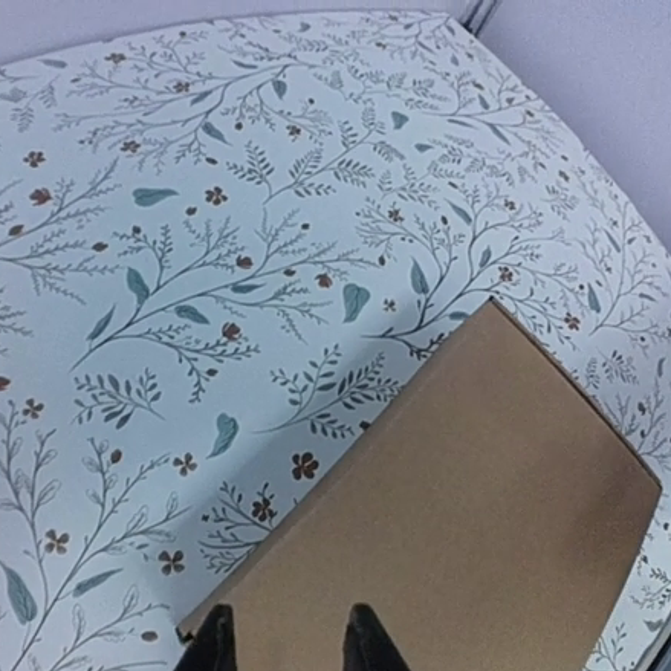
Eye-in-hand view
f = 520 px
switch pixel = no switch visible
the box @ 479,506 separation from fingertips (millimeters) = 183
